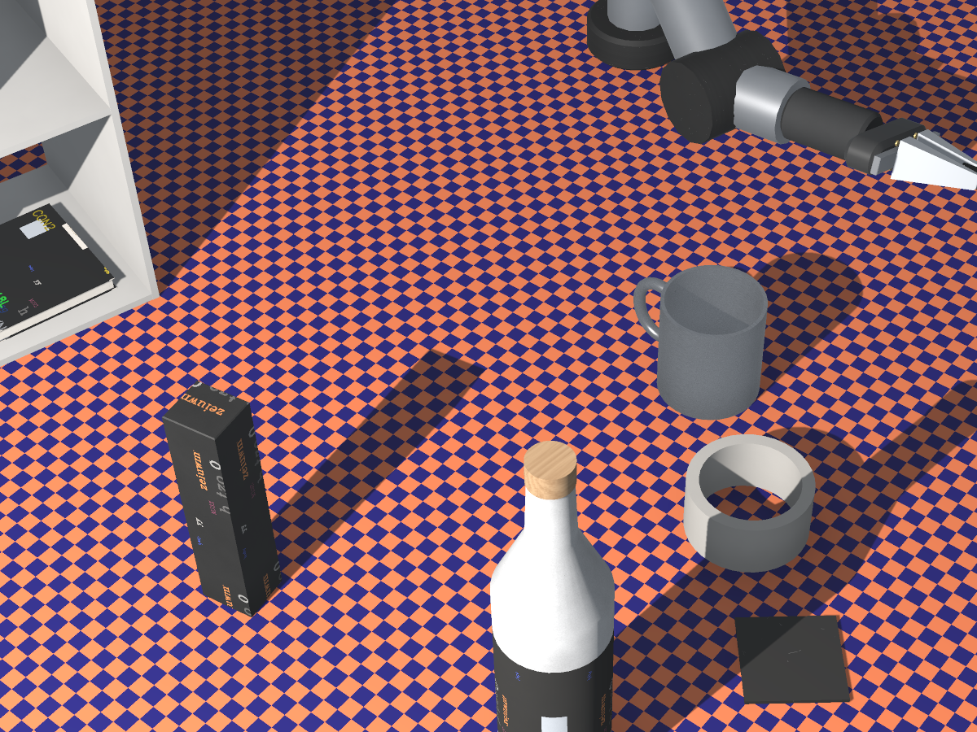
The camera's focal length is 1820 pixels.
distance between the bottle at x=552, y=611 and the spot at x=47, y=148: 0.83 meters
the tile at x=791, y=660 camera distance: 1.29 meters
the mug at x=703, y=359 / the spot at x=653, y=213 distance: 0.27 meters
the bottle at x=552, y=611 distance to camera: 1.08 meters
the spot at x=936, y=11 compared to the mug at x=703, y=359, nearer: The mug at x=703, y=359
